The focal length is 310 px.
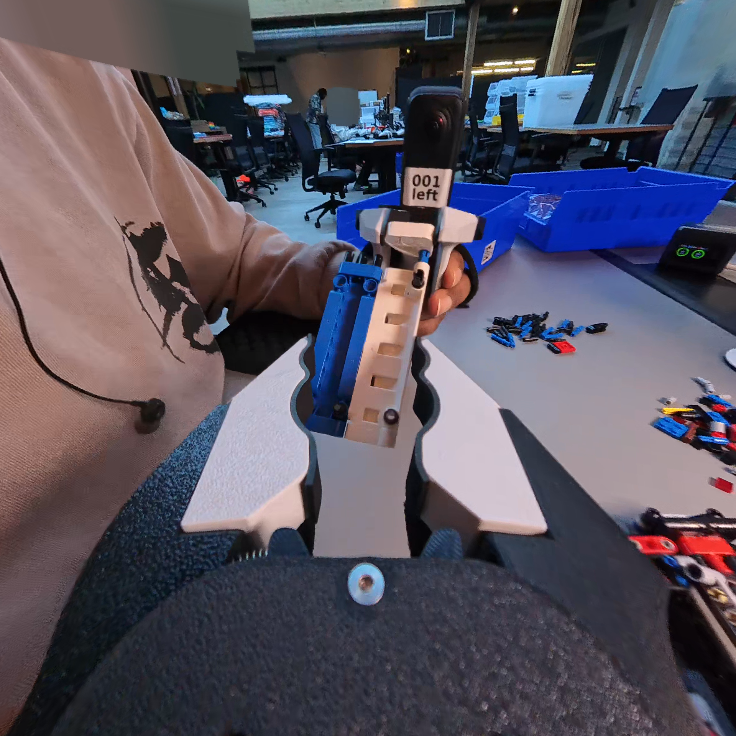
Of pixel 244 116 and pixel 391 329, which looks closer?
pixel 391 329

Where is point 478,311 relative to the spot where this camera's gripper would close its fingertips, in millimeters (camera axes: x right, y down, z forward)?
(149, -62, 262)

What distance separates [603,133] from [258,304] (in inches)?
137.86

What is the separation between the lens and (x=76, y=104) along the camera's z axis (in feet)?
0.669

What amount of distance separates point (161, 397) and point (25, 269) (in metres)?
0.100

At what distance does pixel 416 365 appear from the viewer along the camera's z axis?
5.06 inches

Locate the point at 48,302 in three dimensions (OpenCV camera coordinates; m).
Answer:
(-0.171, -0.035, 0.165)

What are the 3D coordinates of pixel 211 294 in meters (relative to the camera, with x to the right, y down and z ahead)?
(-0.178, -0.083, 0.349)

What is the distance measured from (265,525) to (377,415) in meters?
0.079

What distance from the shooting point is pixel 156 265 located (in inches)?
9.72

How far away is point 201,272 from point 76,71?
158 mm

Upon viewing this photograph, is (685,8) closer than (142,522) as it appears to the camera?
No

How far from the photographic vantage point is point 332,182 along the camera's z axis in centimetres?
322.7

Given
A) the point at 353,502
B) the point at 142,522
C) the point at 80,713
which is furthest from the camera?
the point at 353,502

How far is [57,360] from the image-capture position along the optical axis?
0.164 metres

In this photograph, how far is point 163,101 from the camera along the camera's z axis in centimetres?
487.0

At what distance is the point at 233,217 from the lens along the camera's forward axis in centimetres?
34.8

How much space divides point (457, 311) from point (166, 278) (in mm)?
330

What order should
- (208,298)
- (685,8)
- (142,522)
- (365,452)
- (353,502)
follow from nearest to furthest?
(142,522) → (353,502) → (365,452) → (208,298) → (685,8)

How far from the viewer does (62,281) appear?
6.81 inches

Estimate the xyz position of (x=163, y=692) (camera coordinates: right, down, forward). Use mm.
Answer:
(-26, 41, 39)

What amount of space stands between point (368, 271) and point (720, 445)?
298 millimetres

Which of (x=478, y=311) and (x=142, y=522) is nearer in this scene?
(x=142, y=522)

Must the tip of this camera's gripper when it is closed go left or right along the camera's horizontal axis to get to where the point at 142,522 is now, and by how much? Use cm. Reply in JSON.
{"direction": "left", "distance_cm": 4.5}

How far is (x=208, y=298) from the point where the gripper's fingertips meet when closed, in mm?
276

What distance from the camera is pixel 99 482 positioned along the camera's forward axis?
0.169m

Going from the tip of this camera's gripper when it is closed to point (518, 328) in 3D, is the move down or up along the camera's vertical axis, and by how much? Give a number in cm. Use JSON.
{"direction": "up", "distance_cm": 3.3}
